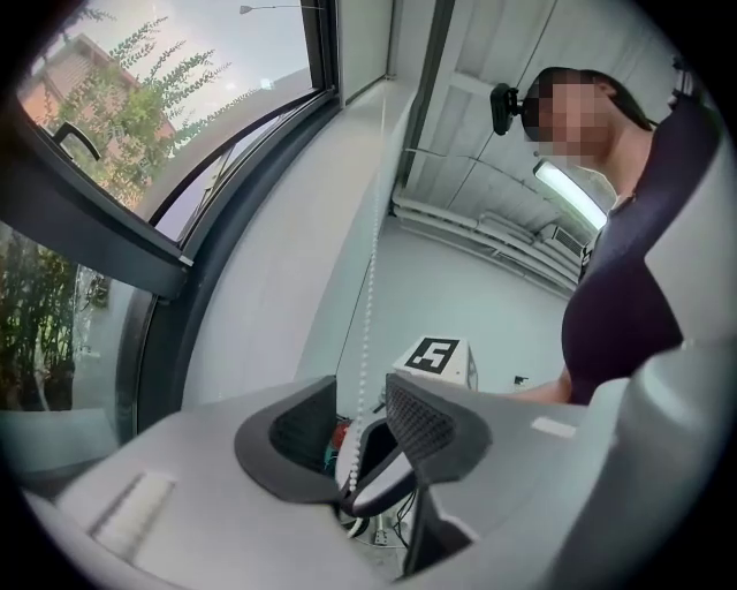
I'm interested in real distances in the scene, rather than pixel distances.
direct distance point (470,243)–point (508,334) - 130 centimeters
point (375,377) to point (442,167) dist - 222 centimeters
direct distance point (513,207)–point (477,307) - 127 centimeters
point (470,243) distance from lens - 208 centimeters
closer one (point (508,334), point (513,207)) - Point (513,207)
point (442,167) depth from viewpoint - 147 centimeters
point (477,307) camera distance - 189 centimeters
